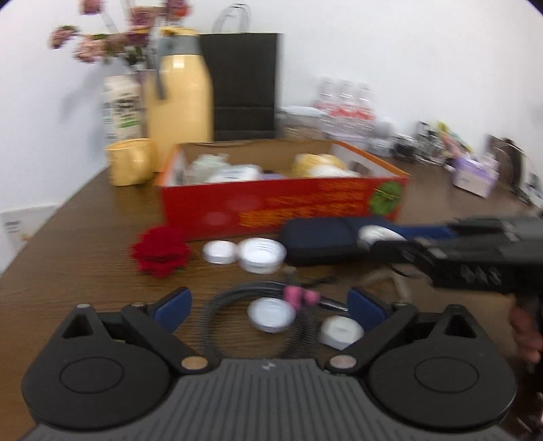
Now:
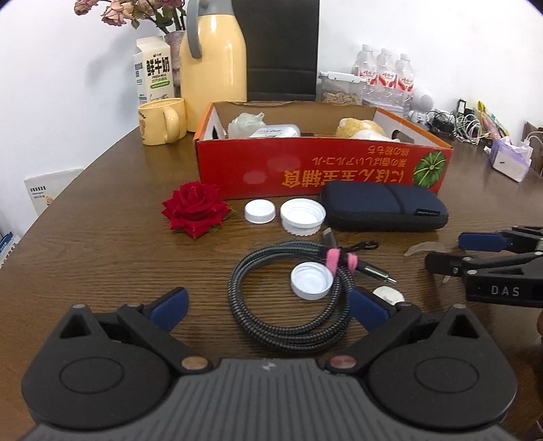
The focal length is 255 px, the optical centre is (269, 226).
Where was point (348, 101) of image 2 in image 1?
[308, 136]
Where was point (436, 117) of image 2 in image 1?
[398, 142]
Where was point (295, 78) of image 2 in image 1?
[257, 115]
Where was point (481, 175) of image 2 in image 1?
[444, 195]
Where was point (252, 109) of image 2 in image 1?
[215, 149]
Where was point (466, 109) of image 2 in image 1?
[427, 131]
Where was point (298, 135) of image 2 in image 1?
[257, 174]
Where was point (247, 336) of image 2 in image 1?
hidden
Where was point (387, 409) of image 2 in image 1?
on the gripper
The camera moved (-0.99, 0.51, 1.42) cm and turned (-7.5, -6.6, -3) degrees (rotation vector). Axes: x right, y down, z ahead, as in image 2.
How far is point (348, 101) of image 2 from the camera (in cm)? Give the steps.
Same point in image 1: (308, 136)
Lens distortion: too large to triangulate
Estimated depth ≈ 55.0 cm
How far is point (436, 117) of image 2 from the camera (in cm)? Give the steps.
Same point in image 1: (398, 142)
Lens distortion: too large to triangulate
Estimated depth ≈ 63.2 cm
